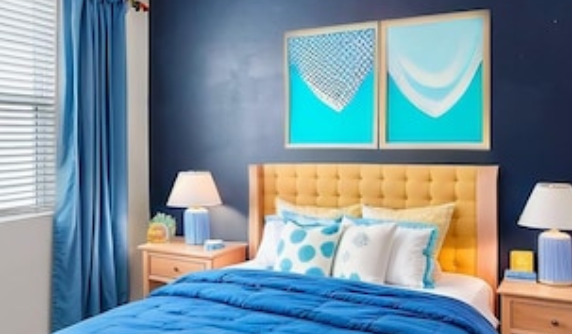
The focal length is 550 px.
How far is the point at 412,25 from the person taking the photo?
3.33 m

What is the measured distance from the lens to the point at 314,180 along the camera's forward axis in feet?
11.6

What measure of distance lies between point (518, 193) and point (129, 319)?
2.17m

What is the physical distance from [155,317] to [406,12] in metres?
2.30

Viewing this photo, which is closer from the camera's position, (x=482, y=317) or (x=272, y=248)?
(x=482, y=317)

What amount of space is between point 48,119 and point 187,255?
1202 millimetres

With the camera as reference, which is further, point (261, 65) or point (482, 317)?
point (261, 65)

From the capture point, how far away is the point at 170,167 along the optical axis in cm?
409

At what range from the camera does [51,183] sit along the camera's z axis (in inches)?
130

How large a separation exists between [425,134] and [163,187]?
6.39 ft

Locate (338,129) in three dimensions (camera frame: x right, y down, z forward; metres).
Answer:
(0.32, -0.24, 3.53)

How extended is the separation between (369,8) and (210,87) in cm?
122

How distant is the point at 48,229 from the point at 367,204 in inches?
75.9

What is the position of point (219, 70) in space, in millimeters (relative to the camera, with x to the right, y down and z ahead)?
(-481, -682, 3911)

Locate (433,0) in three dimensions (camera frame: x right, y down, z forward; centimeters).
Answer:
(84, -96, 330)

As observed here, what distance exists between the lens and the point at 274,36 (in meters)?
3.73

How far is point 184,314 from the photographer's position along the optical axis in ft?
7.11

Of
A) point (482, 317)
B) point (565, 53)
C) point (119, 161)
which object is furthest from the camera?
point (119, 161)

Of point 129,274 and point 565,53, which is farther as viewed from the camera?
point 129,274

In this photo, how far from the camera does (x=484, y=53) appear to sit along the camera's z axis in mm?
3165

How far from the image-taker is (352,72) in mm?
3481

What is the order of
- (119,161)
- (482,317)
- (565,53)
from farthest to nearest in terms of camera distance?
(119,161) > (565,53) > (482,317)

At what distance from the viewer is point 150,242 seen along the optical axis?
3755 mm
